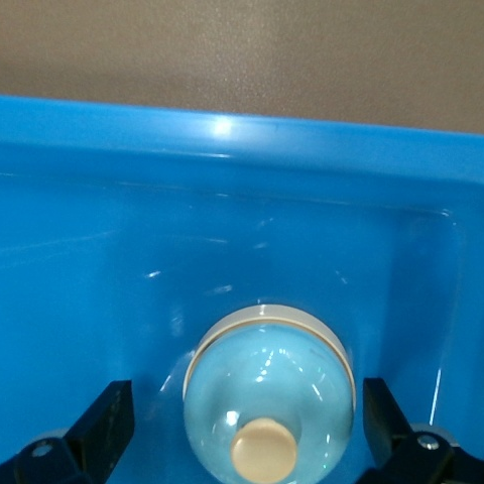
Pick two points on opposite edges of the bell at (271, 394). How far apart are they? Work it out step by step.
Physical size ≈ 6.0 cm
Opposite edges: (183, 394), (355, 394)
Apparent size = 355 - 183 = 172 px
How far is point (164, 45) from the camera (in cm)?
14.2
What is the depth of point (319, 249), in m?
0.15
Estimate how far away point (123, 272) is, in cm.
15.2
